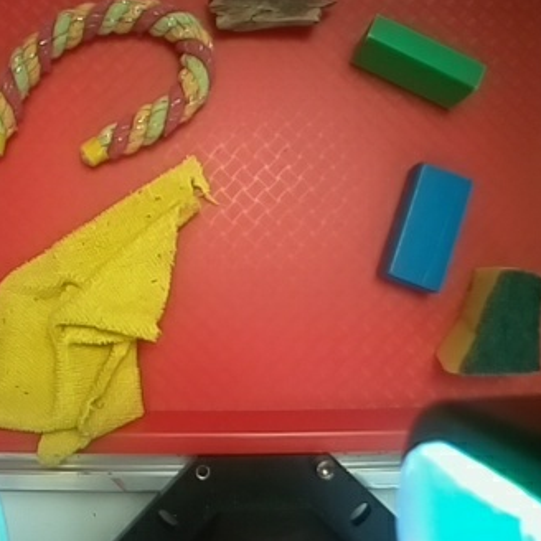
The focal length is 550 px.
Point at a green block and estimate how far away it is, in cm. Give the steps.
Position in the image: (419, 60)
Opposite edges: (363, 37), (474, 90)
Span in the image = sqrt((474 - 363)**2 + (90 - 37)**2) = 123 px
Real span ~ 6.3 cm
Distance = focal length * real span / span in the image = 550 * 6.3 / 123 = 28.2 cm
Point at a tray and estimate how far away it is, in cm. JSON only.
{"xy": [279, 342], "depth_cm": 28.1}
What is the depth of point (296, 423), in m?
0.271
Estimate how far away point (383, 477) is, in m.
0.274
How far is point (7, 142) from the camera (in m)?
0.288
